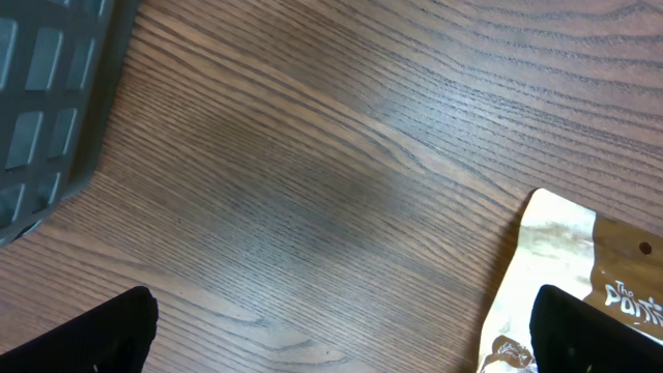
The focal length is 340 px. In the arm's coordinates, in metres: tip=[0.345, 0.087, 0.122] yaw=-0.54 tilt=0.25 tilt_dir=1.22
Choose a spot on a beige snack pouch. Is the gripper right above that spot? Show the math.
Beige snack pouch: at (587, 254)
Going straight down, the gripper lands at: (341, 197)
Offset right in the image ≈ 0.165 m
Offset up in the image ≈ -0.036 m
Image right, in the arm's axes = (cos(yaw), sin(yaw)) = (cos(-0.54), sin(-0.54)) = (0.858, -0.514)
Image up, in the arm's axes = (-sin(yaw), cos(yaw)) = (0.514, 0.858)
Move = offset right × image right + offset up × image up = 0.165 × (0.858, -0.514) + (-0.036) × (0.514, 0.858) = (0.123, -0.116) m
Target = tip + move = (0.345, 0.087) + (0.123, -0.116) = (0.468, -0.029) m
Length of the move = √(0.123² + (-0.116)²) = 0.169 m
Lined up (within 0.02 m)? 0.169 ≥ 0.02, so no
